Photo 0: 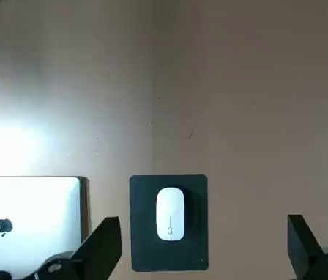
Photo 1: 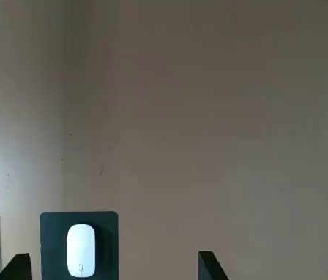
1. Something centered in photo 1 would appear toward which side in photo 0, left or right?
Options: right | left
right
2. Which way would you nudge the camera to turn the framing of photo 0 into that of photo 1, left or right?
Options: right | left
right
